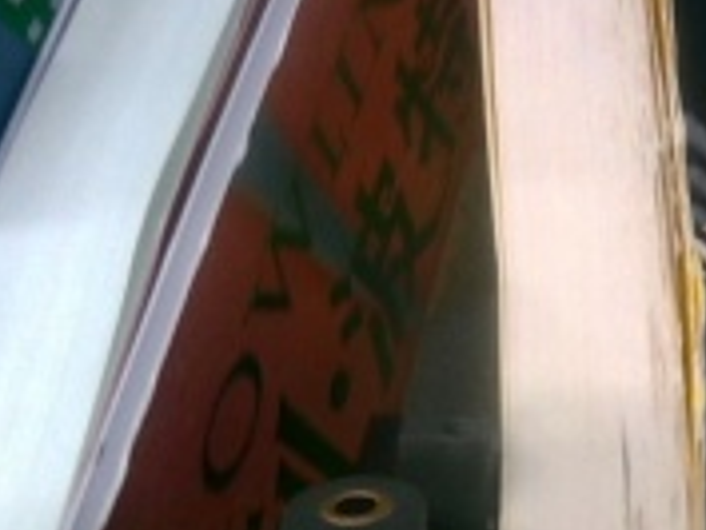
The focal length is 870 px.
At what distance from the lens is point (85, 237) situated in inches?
2.95

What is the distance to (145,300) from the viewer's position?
0.072 meters

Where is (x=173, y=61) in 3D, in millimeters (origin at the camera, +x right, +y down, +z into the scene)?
(-15, -18, 81)

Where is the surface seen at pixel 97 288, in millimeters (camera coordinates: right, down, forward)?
(-20, 2, 73)

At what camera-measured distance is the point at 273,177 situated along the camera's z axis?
0.272ft

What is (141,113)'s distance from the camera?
0.079m

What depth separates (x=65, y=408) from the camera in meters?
0.069

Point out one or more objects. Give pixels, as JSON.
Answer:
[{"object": "yellow book", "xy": [596, 324]}]

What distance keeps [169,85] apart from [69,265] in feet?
0.059

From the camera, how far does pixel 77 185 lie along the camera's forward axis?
0.255 ft

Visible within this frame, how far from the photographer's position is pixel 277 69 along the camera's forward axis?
8.2 centimetres

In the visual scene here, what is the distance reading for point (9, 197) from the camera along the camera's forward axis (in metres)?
0.079

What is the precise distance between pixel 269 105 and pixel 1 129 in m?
0.024
